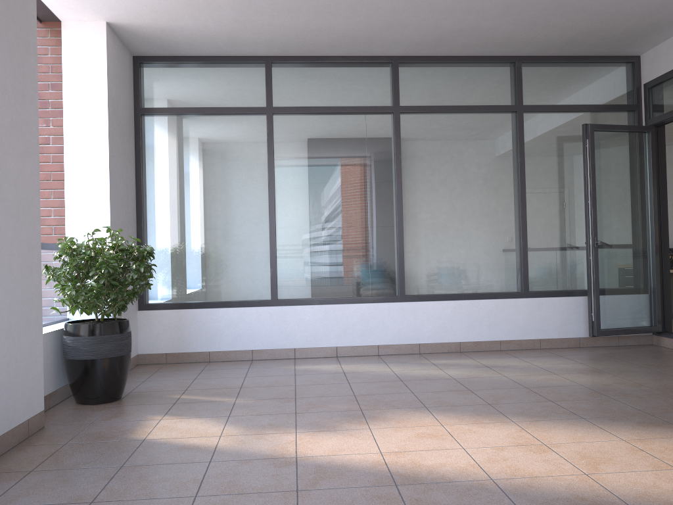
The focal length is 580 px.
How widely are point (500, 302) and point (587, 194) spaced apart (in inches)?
51.7

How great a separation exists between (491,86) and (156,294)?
12.6 feet

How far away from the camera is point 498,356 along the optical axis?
5.34 metres

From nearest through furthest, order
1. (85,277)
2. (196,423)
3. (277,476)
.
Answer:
(277,476) < (196,423) < (85,277)

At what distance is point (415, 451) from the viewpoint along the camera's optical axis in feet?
9.09

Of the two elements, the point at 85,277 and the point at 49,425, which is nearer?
the point at 49,425

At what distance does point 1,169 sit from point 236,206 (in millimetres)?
2724

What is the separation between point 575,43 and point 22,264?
5.02m

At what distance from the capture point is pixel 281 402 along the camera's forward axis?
382cm

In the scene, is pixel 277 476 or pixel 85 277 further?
pixel 85 277

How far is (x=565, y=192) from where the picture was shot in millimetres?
5815

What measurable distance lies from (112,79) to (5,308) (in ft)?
8.38

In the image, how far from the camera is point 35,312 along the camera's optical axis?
10.8ft

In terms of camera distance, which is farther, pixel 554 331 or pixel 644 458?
pixel 554 331

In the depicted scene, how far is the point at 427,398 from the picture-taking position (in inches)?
151

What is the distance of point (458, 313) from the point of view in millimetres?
5649

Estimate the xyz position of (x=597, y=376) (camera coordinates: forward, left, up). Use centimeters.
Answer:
(436, -195, -93)

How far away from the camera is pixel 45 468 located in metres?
2.67

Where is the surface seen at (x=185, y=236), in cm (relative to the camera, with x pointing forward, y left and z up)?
(553, 144, 15)

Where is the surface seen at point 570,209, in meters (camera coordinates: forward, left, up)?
(5.82, -2.33, 0.43)

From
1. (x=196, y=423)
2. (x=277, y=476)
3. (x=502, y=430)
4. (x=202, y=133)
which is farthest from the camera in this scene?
(x=202, y=133)

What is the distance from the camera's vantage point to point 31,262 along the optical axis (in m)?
3.26

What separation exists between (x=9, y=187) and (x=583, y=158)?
4.81m
